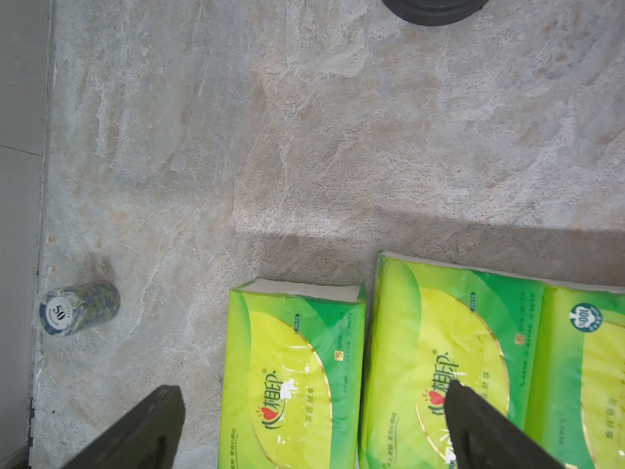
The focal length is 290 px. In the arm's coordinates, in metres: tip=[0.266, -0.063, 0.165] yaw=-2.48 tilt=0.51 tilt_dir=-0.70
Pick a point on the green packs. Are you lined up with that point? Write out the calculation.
Green packs: at (294, 364)
Where the gripper would land: (331, 322)
Error right in the image ≈ -0.024 m
Error up in the image ≈ -0.024 m
Image right, in the arm's axes = (cos(yaw), sin(yaw)) = (cos(-2.48), sin(-2.48)) = (-0.789, -0.614)
Image up, in the arm's axes = (-sin(yaw), cos(yaw)) = (0.614, -0.789)
Move = error right · image right + error up · image up = -0.024 · (-0.789, -0.614) + (-0.024) · (0.614, -0.789) = (0.004, 0.034) m
New position = tip + move = (0.266, -0.063) + (0.004, 0.034) = (0.270, -0.029) m
Length of the move = √(0.004² + 0.034²) = 0.034 m
Lined up (within 0.02 m)? 0.034 ≥ 0.02, so no
